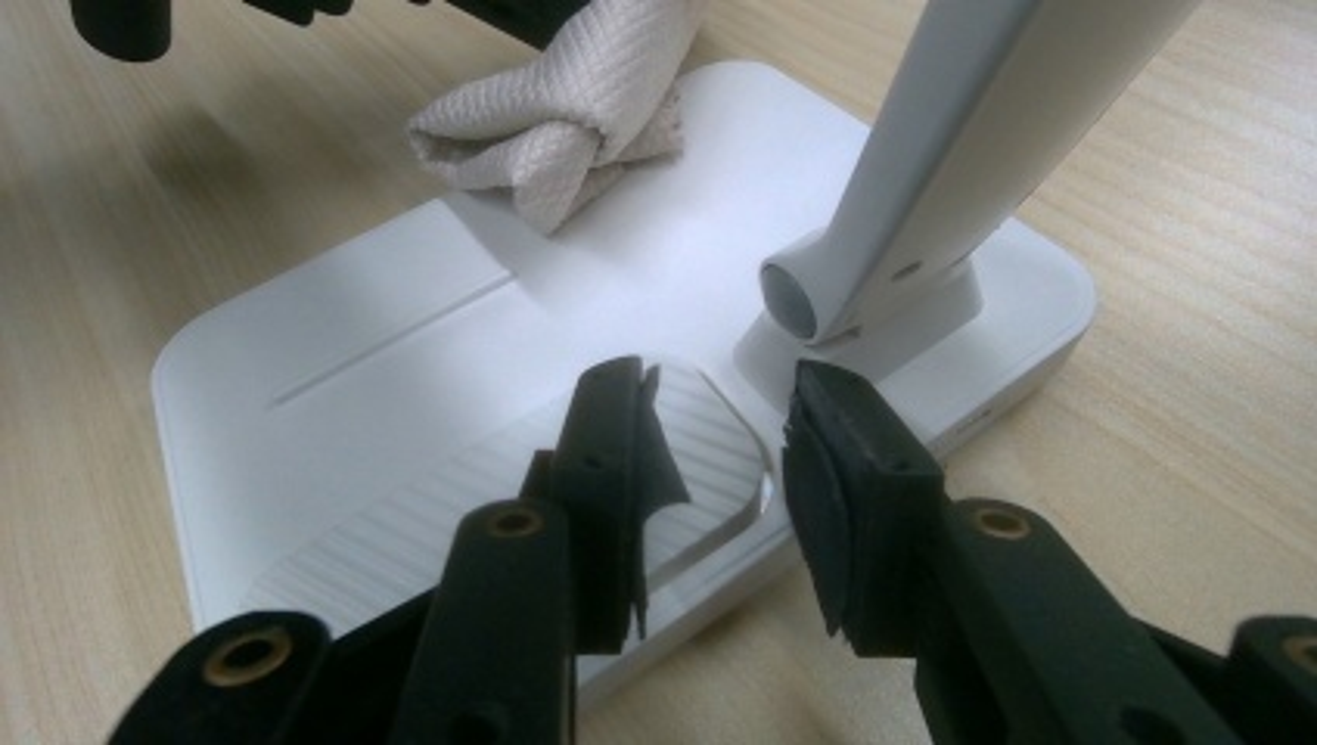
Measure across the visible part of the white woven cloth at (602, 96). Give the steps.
Actual span ≈ 6.7 cm
Edges: (458, 188), (691, 41)
Span in pixels = √((691 − 458)² + (188 − 41)²) = 275 px
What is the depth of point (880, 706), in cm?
10.9
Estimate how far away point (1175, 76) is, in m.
0.185
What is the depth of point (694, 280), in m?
0.142
